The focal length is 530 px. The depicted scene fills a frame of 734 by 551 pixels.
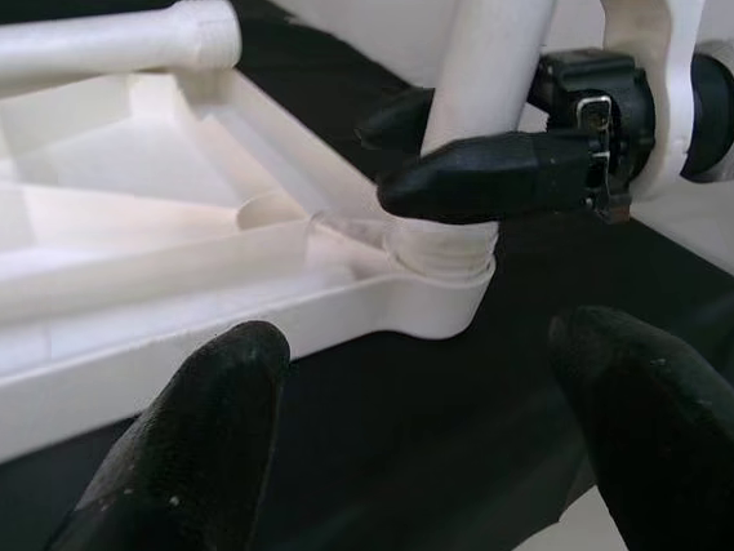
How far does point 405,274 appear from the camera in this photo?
8.88 inches

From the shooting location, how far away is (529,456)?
23.3cm

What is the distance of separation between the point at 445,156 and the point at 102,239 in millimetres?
169

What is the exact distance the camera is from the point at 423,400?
0.741 ft

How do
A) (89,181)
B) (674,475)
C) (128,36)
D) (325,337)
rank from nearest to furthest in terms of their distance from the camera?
1. (674,475)
2. (325,337)
3. (89,181)
4. (128,36)

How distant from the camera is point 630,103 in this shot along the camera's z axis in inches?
6.99

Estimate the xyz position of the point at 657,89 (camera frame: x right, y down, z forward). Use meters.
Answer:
(0.100, -0.064, 0.176)

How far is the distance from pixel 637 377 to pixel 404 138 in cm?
18.0

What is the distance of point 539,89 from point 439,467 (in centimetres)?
15.2

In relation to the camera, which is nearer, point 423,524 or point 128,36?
point 423,524

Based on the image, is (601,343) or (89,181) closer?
(601,343)

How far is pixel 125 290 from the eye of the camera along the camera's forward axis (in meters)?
0.21

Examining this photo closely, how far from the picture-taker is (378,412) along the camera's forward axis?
0.22 meters

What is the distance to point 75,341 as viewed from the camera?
0.595 ft

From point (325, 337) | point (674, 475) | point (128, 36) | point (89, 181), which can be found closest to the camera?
point (674, 475)

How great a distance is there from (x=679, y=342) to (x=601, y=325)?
0.038 feet

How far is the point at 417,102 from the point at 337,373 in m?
0.12

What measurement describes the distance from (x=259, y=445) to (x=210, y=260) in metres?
0.16

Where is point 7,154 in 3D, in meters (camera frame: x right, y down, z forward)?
(-0.205, -0.069, 0.305)

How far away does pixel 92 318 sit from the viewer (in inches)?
7.52

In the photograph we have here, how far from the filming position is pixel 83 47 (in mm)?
351

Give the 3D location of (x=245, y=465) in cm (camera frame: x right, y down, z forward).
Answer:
(-1.7, 2.7, 7.5)
